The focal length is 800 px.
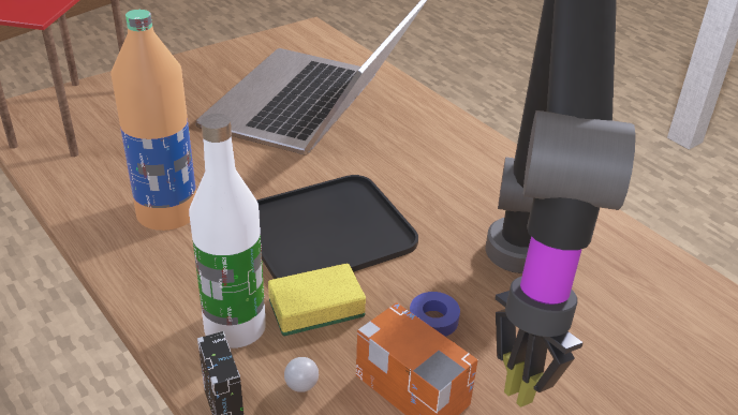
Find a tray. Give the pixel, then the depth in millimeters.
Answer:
(331, 227), 1171 millimeters

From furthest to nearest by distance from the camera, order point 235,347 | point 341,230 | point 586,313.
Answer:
point 341,230, point 586,313, point 235,347

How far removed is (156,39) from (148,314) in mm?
349

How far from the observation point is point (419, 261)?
1123 mm

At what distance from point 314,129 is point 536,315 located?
759 mm

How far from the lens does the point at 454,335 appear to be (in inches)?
39.88

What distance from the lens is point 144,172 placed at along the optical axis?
1.099m

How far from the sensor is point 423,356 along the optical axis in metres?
0.879

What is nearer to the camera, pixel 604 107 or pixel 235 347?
pixel 604 107

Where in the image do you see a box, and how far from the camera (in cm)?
(221, 384), 83.3 cm

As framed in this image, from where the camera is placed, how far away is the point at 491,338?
3.314ft

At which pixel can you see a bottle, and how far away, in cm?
[153,127], 105.5 cm

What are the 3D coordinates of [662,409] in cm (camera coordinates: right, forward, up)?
(34.6, 92.8, -23.8)

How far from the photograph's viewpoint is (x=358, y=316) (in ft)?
3.377

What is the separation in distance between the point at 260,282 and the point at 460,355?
254 millimetres

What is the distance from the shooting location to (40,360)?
2.171 m

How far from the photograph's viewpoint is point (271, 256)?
1.117 m

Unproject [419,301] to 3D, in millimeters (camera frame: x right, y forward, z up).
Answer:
(66, 1032, -122)

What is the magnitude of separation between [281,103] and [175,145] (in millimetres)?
371

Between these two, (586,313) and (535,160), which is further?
(586,313)
